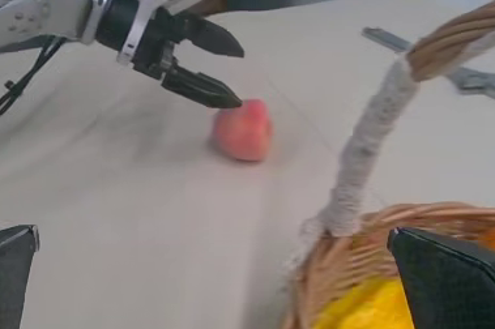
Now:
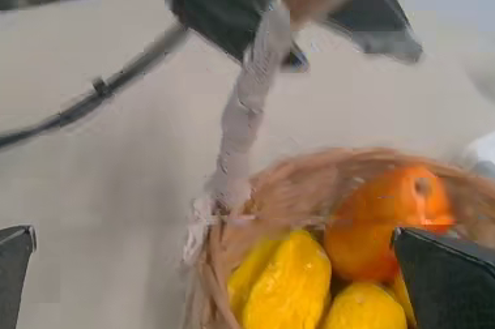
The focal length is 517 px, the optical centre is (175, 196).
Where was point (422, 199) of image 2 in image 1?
out of view
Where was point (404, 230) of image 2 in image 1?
on the gripper
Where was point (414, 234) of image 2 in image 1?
on the gripper
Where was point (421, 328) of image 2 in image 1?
on the gripper
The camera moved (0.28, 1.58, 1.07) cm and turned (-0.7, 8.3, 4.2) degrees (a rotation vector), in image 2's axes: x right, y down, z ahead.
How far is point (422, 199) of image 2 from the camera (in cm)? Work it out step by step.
In image 1: out of view, so can't triangulate
Estimated depth ≈ 26.2 cm
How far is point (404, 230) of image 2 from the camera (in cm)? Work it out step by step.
In image 1: it moves with the camera, so can't triangulate
Estimated depth ≈ 10.0 cm
